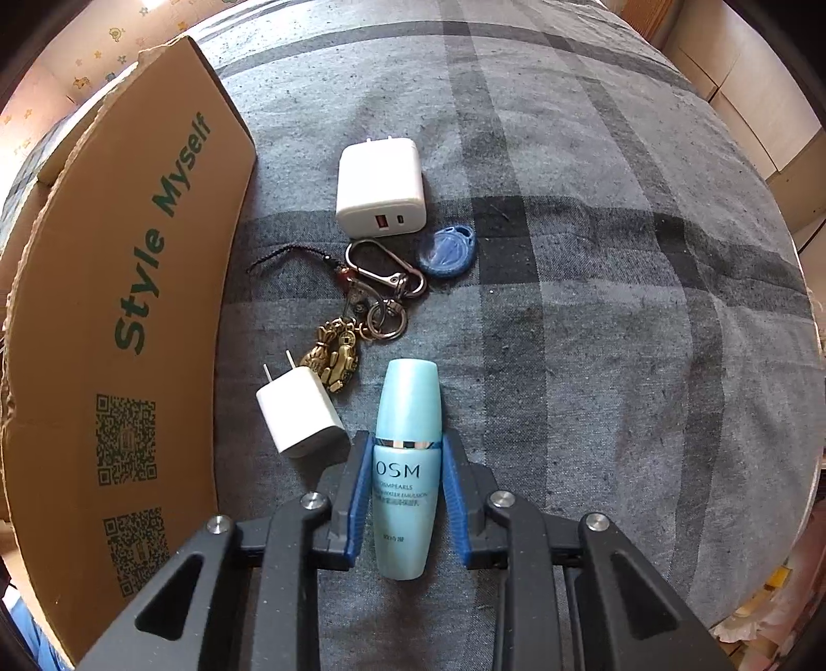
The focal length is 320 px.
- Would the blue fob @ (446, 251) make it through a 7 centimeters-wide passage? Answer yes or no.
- yes
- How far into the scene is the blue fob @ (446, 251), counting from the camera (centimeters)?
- roughly 14.3 centimeters
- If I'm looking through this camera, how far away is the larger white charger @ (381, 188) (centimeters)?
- roughly 13.3 centimeters
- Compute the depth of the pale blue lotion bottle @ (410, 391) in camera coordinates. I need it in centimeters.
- roughly 11.6 centimeters
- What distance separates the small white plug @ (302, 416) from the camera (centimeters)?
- roughly 11.9 centimeters
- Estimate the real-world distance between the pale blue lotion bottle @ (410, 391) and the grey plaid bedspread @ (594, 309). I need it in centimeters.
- roughly 9.4 centimeters
